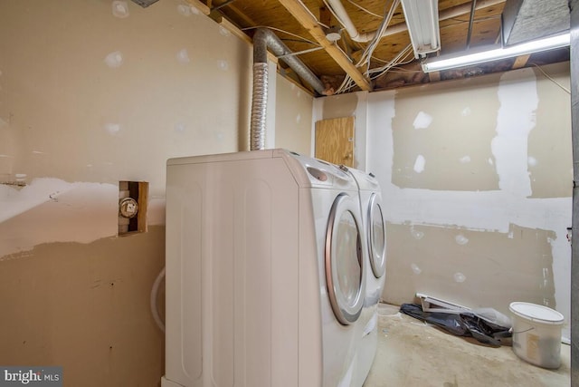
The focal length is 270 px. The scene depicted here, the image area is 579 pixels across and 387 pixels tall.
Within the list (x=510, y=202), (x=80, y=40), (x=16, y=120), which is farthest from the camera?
(x=510, y=202)

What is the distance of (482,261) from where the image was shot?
2746mm

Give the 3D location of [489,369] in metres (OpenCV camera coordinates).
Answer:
(1.54, 1.34, 2.04)

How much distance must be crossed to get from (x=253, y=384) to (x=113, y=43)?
181cm

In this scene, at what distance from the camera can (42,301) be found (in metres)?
1.16

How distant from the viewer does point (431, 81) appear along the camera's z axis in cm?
300

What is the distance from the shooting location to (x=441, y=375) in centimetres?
195

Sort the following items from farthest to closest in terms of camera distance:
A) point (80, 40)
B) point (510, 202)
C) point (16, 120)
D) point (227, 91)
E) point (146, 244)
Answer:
1. point (510, 202)
2. point (227, 91)
3. point (146, 244)
4. point (80, 40)
5. point (16, 120)

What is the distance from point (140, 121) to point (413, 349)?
2.69 metres

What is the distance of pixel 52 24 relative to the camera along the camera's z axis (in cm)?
119

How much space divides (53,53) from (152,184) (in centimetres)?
74

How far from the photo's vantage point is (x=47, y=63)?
117 cm

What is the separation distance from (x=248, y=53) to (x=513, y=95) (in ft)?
8.56

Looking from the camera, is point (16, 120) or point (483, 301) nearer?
point (16, 120)

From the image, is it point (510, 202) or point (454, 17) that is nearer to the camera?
point (454, 17)

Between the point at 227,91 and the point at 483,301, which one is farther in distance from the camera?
the point at 483,301

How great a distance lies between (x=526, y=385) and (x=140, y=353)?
258 cm

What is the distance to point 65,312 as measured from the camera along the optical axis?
1229 millimetres

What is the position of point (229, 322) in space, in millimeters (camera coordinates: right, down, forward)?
(-283, 604, 1254)

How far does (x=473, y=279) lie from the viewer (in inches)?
109

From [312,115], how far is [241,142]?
5.38 ft

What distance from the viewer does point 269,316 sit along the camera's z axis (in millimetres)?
1138

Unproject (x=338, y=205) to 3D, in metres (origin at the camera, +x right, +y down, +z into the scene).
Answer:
(0.23, 0.05, 1.24)
